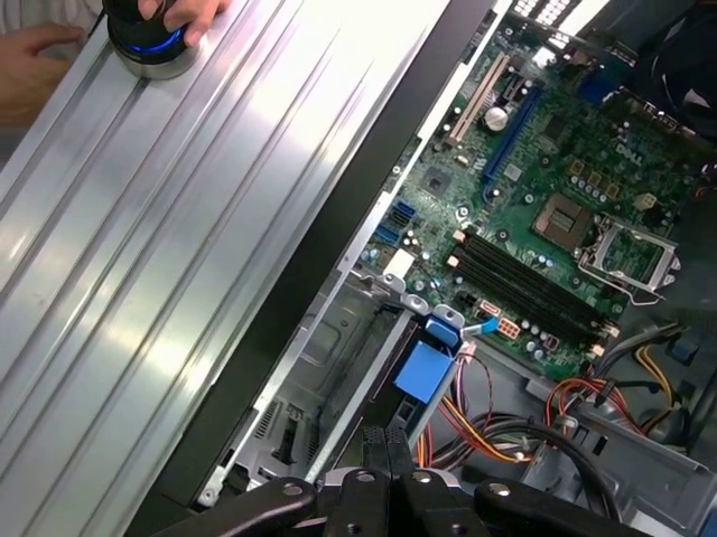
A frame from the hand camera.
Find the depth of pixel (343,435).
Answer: It's roughly 0.224 m from the lens.
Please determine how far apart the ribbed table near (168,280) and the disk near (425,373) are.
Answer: Around 0.248 m, point to point.
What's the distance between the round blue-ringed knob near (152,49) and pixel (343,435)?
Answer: Best guess: 0.329 m.
